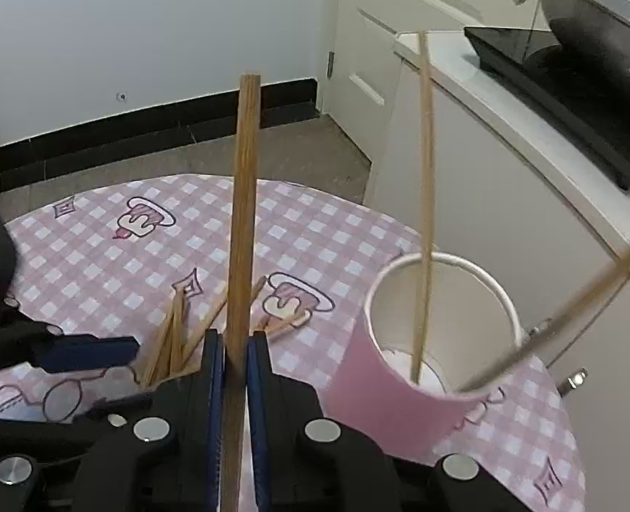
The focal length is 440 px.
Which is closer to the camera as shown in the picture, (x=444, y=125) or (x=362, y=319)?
(x=362, y=319)

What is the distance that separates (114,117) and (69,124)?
17.5 cm

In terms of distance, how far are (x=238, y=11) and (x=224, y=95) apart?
35.1 cm

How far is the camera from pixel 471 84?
1.512ft

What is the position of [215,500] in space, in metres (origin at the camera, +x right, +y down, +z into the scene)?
(-0.016, 0.044, 0.069)

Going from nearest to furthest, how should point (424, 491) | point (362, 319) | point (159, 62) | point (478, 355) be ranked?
point (424, 491) → point (362, 319) → point (478, 355) → point (159, 62)

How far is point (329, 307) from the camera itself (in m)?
0.327

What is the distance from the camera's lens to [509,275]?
0.468 meters

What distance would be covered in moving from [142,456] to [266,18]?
1.683m

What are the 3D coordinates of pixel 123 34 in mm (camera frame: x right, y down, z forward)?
(-624, -758, 1278)

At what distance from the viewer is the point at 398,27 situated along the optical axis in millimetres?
1216

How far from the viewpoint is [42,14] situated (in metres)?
1.078

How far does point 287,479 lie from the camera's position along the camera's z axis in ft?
0.243

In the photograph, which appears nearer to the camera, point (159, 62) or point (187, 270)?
point (187, 270)

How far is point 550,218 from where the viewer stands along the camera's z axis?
1.307 ft

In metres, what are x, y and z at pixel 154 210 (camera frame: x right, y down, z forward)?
(-0.141, -0.040, 0.374)

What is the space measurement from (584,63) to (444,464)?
1.743ft

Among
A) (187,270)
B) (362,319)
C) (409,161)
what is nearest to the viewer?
(362,319)

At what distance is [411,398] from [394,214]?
0.491m

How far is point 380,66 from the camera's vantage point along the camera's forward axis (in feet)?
4.513

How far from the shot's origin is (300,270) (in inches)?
13.72

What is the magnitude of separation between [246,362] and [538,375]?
0.916 feet

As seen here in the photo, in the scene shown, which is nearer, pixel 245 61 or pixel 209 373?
pixel 209 373
